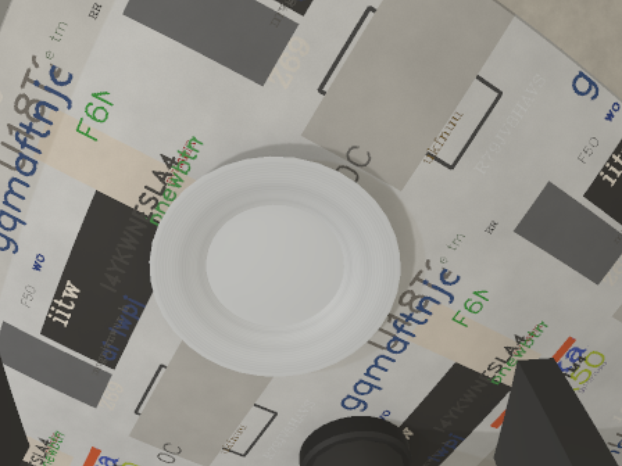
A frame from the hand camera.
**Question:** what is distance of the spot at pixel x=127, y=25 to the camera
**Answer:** Around 29.5 cm

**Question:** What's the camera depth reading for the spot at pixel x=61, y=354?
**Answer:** Around 38.7 cm

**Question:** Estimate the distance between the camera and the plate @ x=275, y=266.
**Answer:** Around 36.0 cm

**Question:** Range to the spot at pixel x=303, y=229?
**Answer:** Around 35.0 cm

